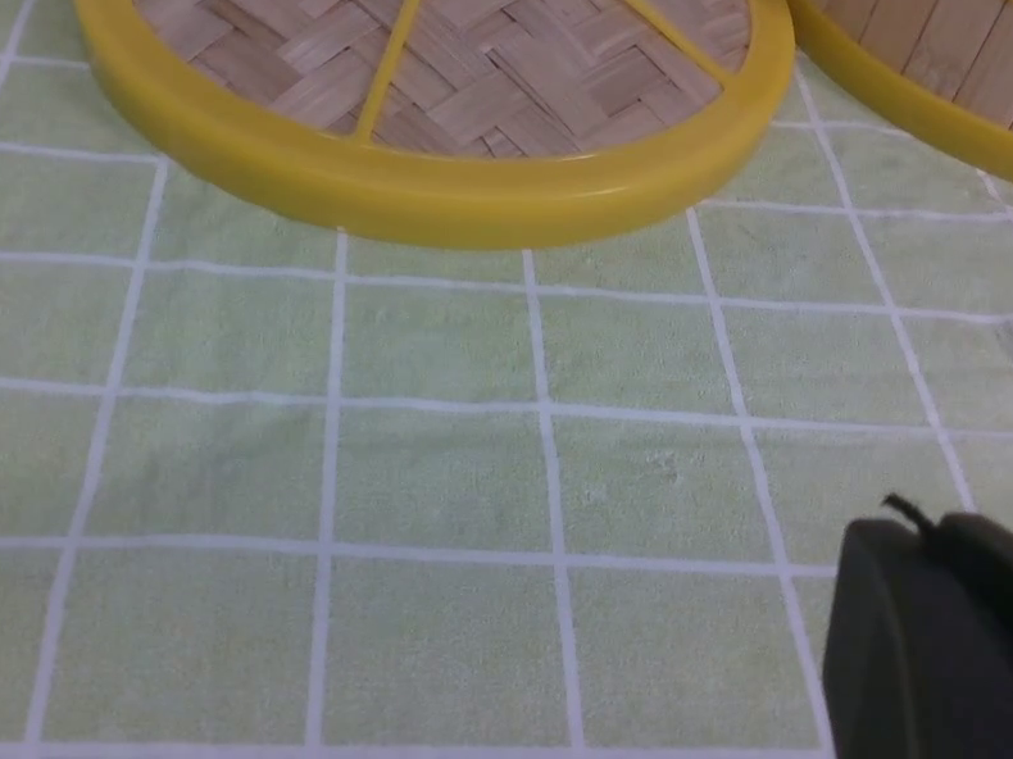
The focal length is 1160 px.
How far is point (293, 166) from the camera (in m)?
0.29
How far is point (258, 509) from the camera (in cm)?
23.4
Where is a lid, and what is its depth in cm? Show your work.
Pixel: (463, 4)
Edges: (90, 41), (790, 41)
Apparent span = 790 - 90 = 700 px
Physical span ≈ 20.8 cm
Distance from the camera = focal length × physical span / apparent span = 1160 × 20.8 / 700 = 34.5 cm
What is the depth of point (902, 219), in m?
0.33
